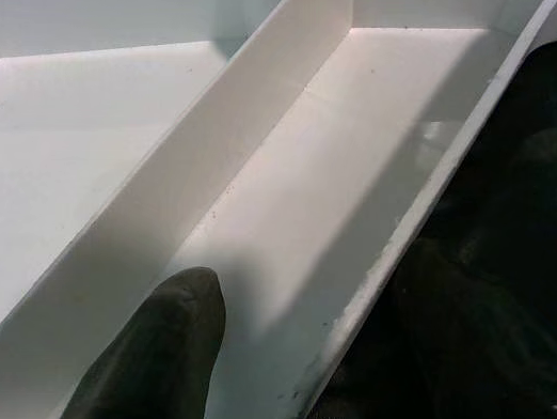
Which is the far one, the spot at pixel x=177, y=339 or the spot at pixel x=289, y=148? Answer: the spot at pixel x=289, y=148
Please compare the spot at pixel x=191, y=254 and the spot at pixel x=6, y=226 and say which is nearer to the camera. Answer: the spot at pixel x=191, y=254
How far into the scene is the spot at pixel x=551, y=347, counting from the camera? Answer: 6.2cm
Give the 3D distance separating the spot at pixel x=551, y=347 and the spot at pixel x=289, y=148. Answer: 10.1cm
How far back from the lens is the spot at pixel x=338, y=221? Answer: 12.6cm
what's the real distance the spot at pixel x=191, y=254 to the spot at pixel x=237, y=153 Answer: 3.7cm
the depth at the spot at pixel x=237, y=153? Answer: 14.2cm
